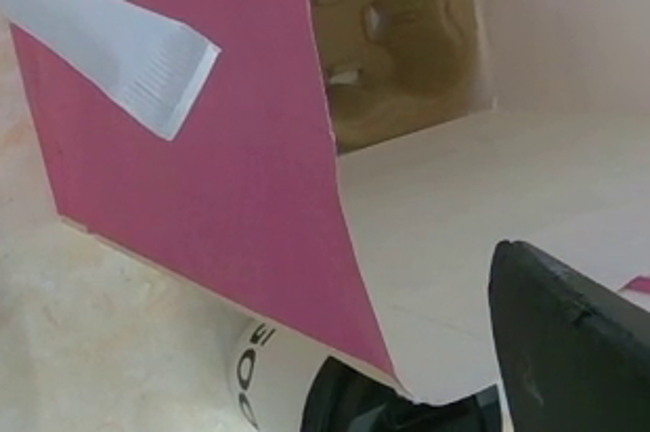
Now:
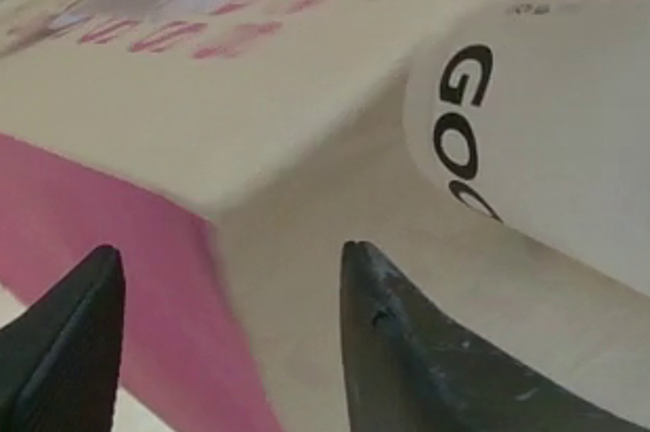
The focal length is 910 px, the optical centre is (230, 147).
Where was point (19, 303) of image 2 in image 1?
[60, 212]
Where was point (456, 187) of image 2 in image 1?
moved
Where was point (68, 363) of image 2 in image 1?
on the gripper
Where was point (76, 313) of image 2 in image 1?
on the gripper
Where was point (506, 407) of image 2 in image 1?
on the gripper
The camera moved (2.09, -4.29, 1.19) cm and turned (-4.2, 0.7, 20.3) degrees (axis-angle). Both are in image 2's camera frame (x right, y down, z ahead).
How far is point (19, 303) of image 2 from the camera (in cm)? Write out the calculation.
In image 1: (60, 212)
Lens distortion: small
Corrected for the turn = (60, 212) rotated by (4.2, -0.7, -20.3) degrees = (71, 203)
Shift in y = 203 - 303 = -100 px
Pixels from centre = 203 - 147 = 56 px
Depth = (focal length · move down - pixels from centre · move ahead) / shift = (910 · (-4.29) - 56 · 1.19) / (-100) = (-3903.9 - 66.64) / (-100) = -3970.54 / (-100) = 39.7 cm
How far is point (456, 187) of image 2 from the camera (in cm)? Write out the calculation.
In image 1: it moved, so can't triangulate
Depth by eye ≈ 24.4 cm
